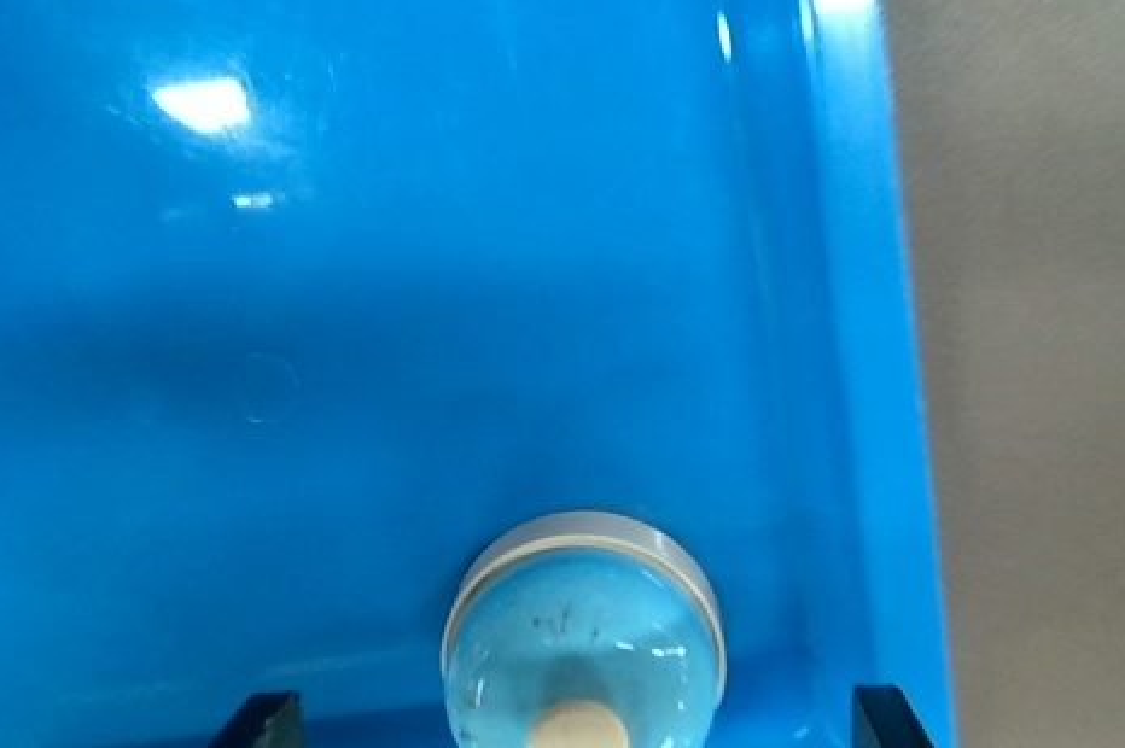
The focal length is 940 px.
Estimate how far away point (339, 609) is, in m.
0.220
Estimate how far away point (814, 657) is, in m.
0.217
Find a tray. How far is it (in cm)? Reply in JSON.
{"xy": [887, 264], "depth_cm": 17.2}
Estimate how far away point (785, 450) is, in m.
0.208
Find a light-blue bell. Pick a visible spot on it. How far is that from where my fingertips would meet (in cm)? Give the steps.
Where the fingertips would meet: pixel (576, 705), depth ≈ 16.4 cm
Light-blue bell: pixel (585, 657), depth ≈ 18.3 cm
Forward = object depth - fingertip depth = 18.3 - 16.4 = 1.9 cm
Right of the fingertips ≈ 0.0 cm
Down from the fingertips ≈ -0.2 cm
Straight-line distance = sqrt(forward^2 + right^2 + down^2) = sqrt(1.9^2 + 0.0^2 + (-0.2)^2) = 1.9 cm
